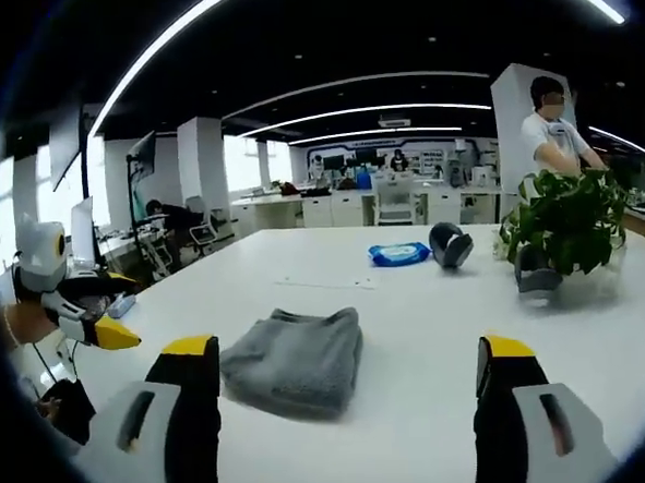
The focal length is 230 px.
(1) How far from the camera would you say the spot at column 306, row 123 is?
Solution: Roughly 5.556 metres.
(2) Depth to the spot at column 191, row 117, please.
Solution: Roughly 3.949 metres.
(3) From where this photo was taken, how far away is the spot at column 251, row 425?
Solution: Roughly 0.209 metres.
